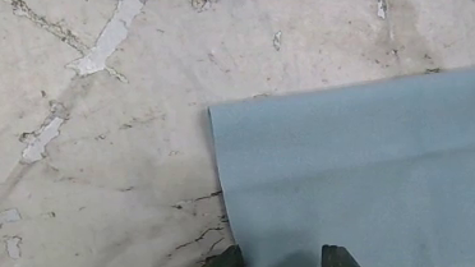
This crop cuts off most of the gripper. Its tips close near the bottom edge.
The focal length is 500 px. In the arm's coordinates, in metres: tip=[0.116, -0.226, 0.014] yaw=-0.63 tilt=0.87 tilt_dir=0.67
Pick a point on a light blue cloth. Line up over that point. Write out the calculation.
Light blue cloth: at (442, 174)
Spot straight below the gripper: (276, 253)
Error right in the picture: about 0.059 m
Error up in the picture: about 0.024 m
Picture right, in the arm's axes = (cos(yaw), sin(yaw)) = (cos(-0.63), sin(-0.63)) = (0.808, -0.589)
Picture up, in the arm's axes = (-sin(yaw), cos(yaw)) = (0.589, 0.808)
Move = error right * picture right + error up * picture up = 0.059 * (0.808, -0.589) + 0.024 * (0.589, 0.808) = (0.062, -0.015) m
Target = tip + move = (0.116, -0.226) + (0.062, -0.015) = (0.178, -0.241) m
Length of the move = sqrt(0.062^2 + (-0.015)^2) = 0.064 m
Already lined up (within 0.02 m)? 0.064 >= 0.02, so no
